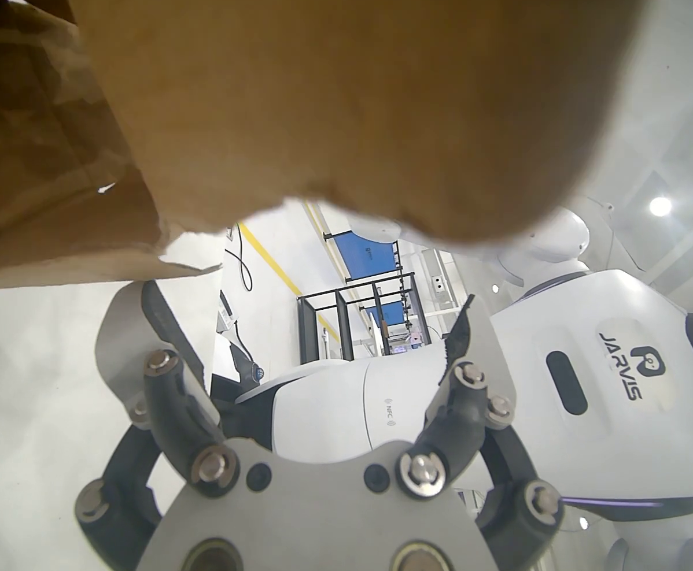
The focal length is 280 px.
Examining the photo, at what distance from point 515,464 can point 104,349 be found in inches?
4.54

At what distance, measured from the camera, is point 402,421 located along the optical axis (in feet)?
1.343

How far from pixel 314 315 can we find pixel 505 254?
2.380 meters

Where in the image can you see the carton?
(338, 87)

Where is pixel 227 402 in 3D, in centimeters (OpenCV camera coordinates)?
(-35.4, 35.1, 79.6)

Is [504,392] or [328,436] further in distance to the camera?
[328,436]

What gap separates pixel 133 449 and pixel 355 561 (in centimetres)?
6.3

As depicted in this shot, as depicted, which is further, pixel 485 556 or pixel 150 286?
pixel 150 286

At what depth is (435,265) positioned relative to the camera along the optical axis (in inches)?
216.36

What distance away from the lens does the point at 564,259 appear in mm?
445

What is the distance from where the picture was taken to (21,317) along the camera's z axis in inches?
6.87

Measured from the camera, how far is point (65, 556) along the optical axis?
15.9 cm

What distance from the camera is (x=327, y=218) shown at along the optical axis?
14.180ft

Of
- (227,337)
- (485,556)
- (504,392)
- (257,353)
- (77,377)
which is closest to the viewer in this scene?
(485,556)

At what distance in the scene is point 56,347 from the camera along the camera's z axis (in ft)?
0.641

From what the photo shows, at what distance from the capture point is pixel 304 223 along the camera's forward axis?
3.422 m

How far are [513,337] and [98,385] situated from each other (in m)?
0.470

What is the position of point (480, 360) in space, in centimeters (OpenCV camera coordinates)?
(4.4, 2.5, 9.5)
